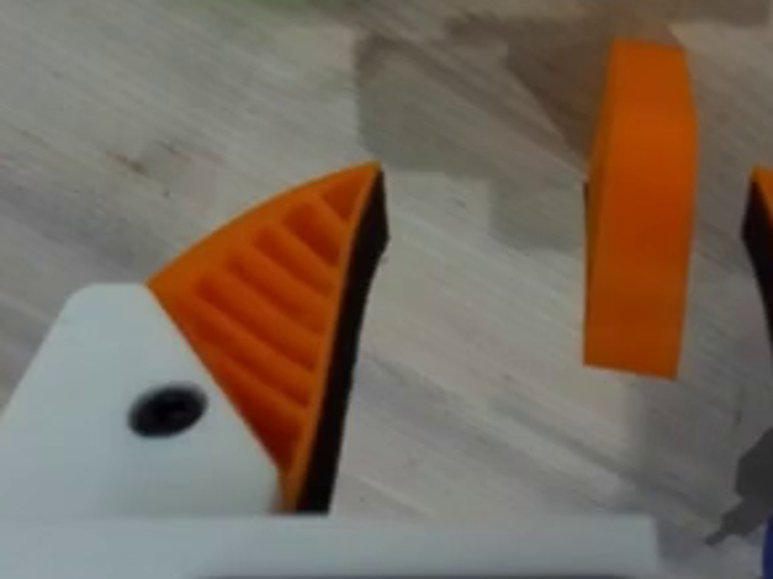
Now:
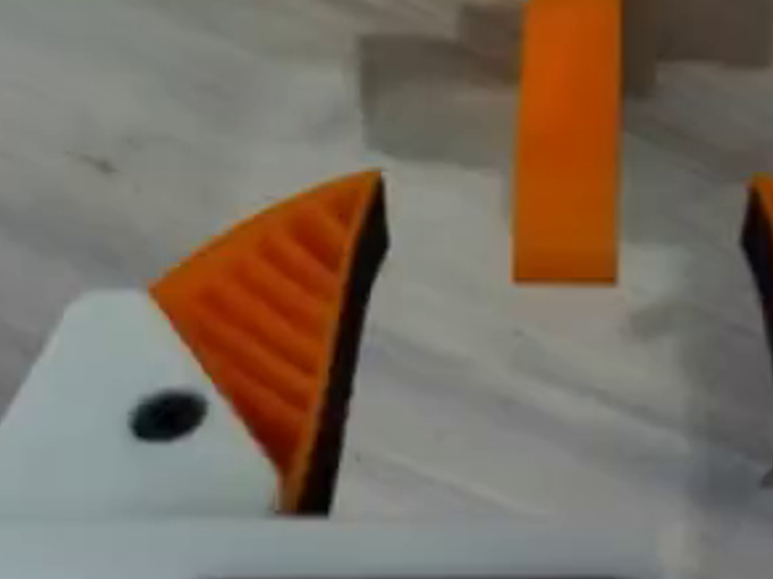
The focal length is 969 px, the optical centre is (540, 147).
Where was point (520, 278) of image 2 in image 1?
[587, 362]
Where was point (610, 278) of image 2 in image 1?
[672, 373]
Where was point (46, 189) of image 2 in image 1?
[72, 180]
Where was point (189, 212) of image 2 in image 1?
[213, 224]
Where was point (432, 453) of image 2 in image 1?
[399, 479]
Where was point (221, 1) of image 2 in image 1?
[294, 34]
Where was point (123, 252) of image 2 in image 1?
[136, 251]
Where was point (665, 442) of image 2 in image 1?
[622, 496]
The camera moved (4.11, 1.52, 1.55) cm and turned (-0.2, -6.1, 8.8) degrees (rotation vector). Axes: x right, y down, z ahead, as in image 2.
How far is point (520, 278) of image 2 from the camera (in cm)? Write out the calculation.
Same point in image 1: (587, 362)
Lens distortion: small
Corrected for the turn = (587, 362) rotated by (0.2, 6.1, -8.8) degrees = (724, 343)
Parallax in x = 724 - 520 = 204 px
Pixels from centre = 724 - 540 = 184 px
Depth = (focal length × move right - pixels from centre × move ahead) / parallax = (969 × 4.11 - 184 × 1.55) / 204 = (3982.59 - 285.2) / 204 = 3697.39 / 204 = 18.1 cm
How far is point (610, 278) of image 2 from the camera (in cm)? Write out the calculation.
Same point in image 1: (672, 373)
Lens distortion: small
Corrected for the turn = (672, 373) rotated by (0.2, 6.1, -8.8) degrees = (812, 343)
Parallax in x = 812 - 610 = 202 px
Pixels from centre = 812 - 540 = 272 px
Depth = (focal length × move right - pixels from centre × move ahead) / parallax = (969 × 4.11 - 272 × 1.55) / 202 = (3982.59 - 421.6) / 202 = 3560.99 / 202 = 17.6 cm
